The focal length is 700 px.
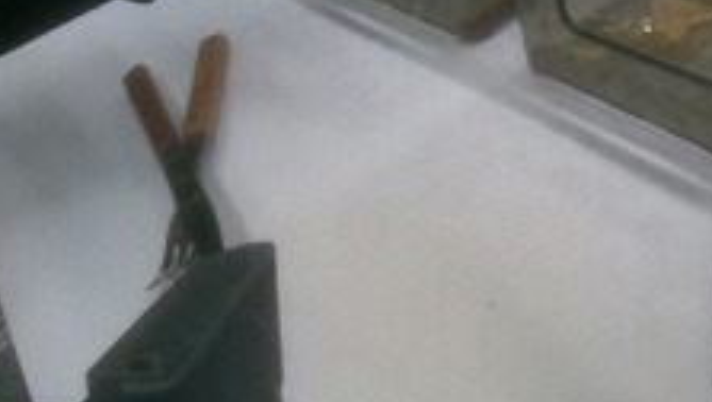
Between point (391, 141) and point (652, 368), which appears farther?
point (391, 141)

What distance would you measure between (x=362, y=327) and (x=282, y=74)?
0.594 ft

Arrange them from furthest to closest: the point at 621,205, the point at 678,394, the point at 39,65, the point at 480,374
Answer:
the point at 39,65, the point at 621,205, the point at 480,374, the point at 678,394

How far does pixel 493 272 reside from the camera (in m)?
0.24

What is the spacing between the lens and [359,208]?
283 mm

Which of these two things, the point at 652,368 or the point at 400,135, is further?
the point at 400,135

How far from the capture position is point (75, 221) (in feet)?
1.13

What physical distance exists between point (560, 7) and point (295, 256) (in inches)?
5.55

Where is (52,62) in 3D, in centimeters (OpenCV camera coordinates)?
(-19.4, -8.9, 48.0)

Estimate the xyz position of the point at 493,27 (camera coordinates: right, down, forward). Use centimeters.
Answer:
(6.9, -8.6, 34.3)

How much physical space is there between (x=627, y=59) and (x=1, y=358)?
1.35m

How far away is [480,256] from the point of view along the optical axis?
0.24 metres

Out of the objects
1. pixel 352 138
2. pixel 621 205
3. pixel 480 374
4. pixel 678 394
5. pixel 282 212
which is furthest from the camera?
pixel 352 138

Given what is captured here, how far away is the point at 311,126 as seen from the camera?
1.103ft

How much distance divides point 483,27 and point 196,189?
15.7cm

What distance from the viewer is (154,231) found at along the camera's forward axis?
31.8 cm

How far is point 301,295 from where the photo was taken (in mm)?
260

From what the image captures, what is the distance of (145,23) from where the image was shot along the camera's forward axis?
479 mm

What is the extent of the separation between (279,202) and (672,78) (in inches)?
6.47

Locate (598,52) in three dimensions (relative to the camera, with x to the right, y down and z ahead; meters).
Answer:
(0.093, -0.057, 0.261)

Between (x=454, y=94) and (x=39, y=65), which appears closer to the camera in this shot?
(x=454, y=94)

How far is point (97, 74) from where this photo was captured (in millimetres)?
448

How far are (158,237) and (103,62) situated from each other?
0.623 ft
